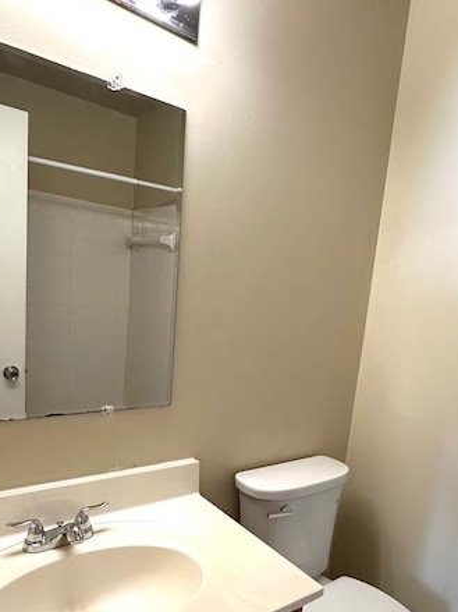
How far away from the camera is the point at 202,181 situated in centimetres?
131

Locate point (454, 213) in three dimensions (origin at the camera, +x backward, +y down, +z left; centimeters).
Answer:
(-152, -28, -72)

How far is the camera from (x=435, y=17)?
63.8 inches

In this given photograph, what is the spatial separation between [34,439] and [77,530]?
226 mm

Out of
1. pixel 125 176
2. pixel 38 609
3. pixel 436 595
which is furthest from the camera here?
pixel 436 595

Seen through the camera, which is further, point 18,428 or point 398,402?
point 398,402

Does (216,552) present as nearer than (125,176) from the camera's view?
Yes

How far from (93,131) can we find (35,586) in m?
0.98

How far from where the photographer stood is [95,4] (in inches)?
45.7

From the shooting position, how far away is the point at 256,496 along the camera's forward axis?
1348mm

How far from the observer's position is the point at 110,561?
3.44 feet

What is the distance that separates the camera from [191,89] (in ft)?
4.21

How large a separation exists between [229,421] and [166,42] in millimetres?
964

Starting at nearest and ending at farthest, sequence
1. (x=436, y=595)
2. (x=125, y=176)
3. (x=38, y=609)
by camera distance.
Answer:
(x=38, y=609), (x=125, y=176), (x=436, y=595)

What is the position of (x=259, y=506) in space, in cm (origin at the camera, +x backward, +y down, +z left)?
(-137, 61, -9)

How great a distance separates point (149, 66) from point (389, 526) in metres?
1.58

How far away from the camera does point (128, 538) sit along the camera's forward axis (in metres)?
1.09

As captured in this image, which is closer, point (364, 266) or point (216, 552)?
point (216, 552)

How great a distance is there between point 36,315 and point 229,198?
567 mm

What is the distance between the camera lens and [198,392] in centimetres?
135

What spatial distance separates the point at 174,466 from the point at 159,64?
3.21ft

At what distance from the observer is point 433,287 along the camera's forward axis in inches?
61.0

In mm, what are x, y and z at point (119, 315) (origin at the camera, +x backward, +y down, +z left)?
(-1238, 38, 259)
